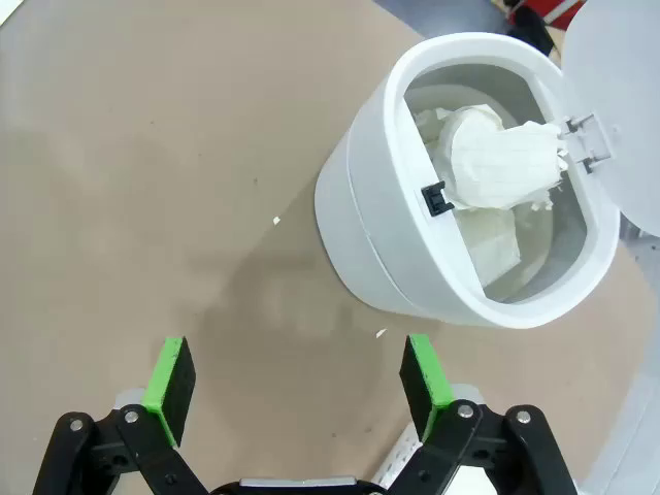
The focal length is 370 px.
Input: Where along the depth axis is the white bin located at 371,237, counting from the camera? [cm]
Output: 17.5
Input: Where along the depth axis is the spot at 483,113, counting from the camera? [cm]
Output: 16.4
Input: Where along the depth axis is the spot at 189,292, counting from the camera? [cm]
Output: 23.5
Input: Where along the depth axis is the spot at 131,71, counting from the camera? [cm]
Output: 23.5
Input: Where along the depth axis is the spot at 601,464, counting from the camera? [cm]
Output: 32.3
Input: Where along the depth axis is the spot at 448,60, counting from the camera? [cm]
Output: 14.8
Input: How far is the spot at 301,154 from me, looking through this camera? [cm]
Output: 26.0
